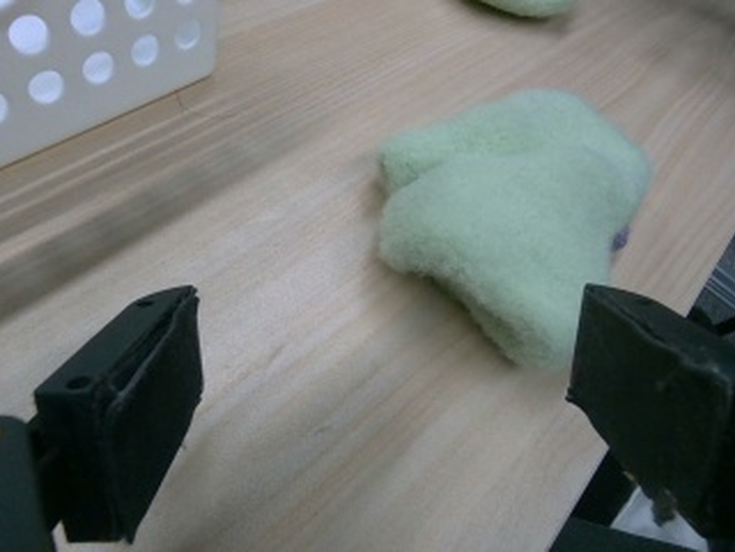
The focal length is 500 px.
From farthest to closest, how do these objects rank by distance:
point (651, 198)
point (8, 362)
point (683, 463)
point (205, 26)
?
point (651, 198)
point (205, 26)
point (8, 362)
point (683, 463)

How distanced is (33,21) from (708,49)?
331 millimetres

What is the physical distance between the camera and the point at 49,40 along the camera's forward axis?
11.6 cm

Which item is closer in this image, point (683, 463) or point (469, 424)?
point (683, 463)

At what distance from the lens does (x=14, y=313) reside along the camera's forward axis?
116 mm

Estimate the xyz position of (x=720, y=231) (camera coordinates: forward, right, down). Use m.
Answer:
(0.205, 0.142, -0.018)

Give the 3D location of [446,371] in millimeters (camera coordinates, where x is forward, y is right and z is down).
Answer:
(140, 22, 27)

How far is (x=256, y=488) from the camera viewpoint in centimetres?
11.2

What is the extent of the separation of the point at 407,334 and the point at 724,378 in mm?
87

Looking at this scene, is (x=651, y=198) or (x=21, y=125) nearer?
(x=21, y=125)

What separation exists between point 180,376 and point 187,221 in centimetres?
7.2

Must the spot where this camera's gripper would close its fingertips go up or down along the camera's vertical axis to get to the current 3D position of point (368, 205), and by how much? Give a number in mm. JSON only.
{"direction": "up", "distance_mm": 30}

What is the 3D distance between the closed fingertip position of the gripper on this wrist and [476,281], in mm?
32

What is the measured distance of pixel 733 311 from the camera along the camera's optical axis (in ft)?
3.562

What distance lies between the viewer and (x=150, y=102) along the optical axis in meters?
0.160

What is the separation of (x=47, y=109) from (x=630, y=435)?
0.154m

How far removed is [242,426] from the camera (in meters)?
0.118

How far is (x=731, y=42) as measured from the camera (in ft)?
0.986

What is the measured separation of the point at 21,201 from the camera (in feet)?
0.432

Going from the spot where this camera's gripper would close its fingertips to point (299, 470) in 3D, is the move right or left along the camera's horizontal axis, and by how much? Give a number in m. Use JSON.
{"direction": "left", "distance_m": 0.021}

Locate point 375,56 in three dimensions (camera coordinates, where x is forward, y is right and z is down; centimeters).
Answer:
(20.6, 0.3, -9.1)

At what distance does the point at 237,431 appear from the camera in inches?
4.61

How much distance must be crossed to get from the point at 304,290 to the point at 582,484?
0.298 ft

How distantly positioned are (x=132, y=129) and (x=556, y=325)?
5.45 inches

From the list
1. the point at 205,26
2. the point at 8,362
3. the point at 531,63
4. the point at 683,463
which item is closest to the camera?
the point at 683,463

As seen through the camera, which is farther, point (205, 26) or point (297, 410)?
point (205, 26)

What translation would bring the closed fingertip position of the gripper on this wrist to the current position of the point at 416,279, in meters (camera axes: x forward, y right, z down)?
(0.040, 0.010, -0.006)
